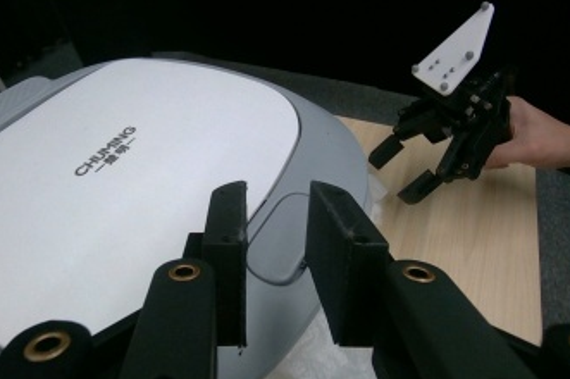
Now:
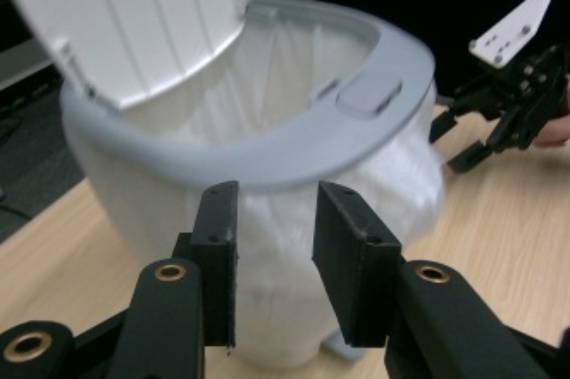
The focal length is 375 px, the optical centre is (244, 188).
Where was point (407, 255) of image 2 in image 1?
hidden
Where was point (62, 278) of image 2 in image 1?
out of view
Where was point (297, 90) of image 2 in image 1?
hidden
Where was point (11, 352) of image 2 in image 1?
on the gripper
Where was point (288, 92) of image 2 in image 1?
hidden
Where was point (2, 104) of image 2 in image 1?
out of view
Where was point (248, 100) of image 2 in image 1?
hidden
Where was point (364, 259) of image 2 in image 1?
on the gripper
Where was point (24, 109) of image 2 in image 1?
out of view
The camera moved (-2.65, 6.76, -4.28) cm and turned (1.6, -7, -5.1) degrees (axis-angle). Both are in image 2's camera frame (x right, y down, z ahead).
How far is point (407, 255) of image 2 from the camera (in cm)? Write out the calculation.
Match in image 1: hidden, so can't triangulate
Estimated depth ~ 39.8 cm
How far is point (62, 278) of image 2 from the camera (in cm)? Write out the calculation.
Match in image 1: out of view, so can't triangulate
Estimated depth ~ 43.1 cm
